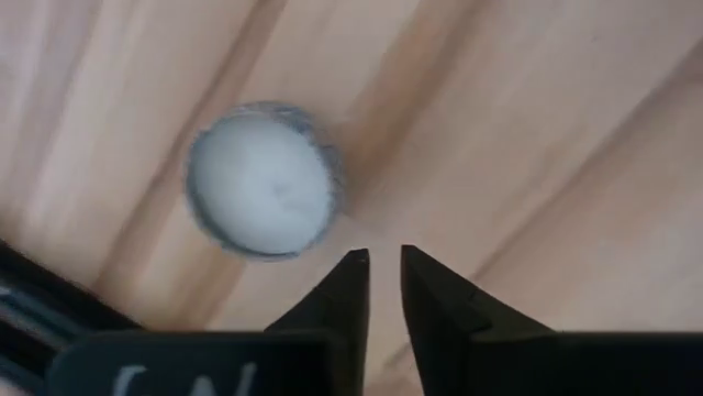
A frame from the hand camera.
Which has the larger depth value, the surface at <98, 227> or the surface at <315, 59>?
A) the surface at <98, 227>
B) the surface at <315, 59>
A)
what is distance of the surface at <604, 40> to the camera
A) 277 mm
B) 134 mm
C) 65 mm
B)
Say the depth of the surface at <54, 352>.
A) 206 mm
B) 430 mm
A)
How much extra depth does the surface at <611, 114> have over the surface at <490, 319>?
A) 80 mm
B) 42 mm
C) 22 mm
A)
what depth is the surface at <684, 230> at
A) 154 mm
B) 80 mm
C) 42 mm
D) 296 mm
A)
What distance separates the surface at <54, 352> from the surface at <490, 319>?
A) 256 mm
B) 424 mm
A)
